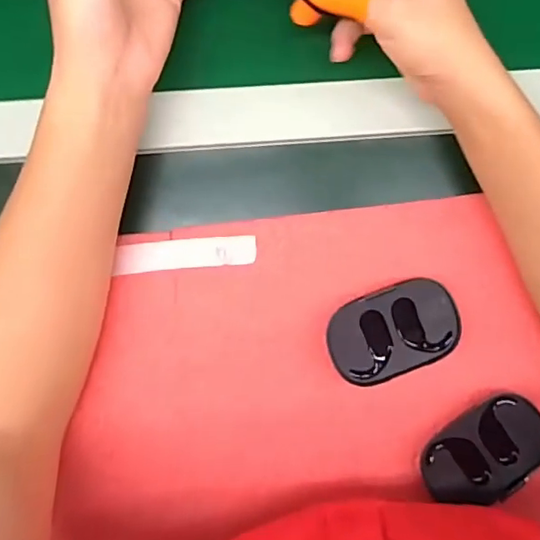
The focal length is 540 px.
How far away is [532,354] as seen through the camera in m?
0.36

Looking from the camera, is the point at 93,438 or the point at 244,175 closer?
the point at 93,438

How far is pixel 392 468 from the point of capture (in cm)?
36.9

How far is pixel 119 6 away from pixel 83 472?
0.985 feet

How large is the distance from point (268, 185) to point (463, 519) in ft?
1.47

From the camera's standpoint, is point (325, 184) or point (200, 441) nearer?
point (200, 441)

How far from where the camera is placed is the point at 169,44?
0.35 meters

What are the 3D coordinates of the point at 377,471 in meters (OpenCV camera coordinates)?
(0.074, 0.134, 0.370)

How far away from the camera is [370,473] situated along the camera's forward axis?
37.1cm

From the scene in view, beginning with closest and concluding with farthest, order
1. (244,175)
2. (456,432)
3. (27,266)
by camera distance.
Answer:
(27,266) → (456,432) → (244,175)

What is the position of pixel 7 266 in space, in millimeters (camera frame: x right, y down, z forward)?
(-146, -4, 327)

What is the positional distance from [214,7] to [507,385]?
0.33m

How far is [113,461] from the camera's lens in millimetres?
395

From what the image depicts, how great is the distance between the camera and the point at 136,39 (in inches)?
12.87

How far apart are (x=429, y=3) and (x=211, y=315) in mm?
244

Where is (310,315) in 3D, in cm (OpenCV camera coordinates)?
(3.0, 3.0, 37.7)

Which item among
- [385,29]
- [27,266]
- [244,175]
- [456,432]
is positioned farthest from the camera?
[244,175]

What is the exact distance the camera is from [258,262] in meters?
0.38

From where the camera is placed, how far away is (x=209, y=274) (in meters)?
0.38

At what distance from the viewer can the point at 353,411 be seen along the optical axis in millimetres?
375

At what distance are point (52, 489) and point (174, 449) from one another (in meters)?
0.08

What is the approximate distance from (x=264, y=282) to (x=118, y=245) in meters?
0.10

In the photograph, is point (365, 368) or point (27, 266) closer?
point (27, 266)
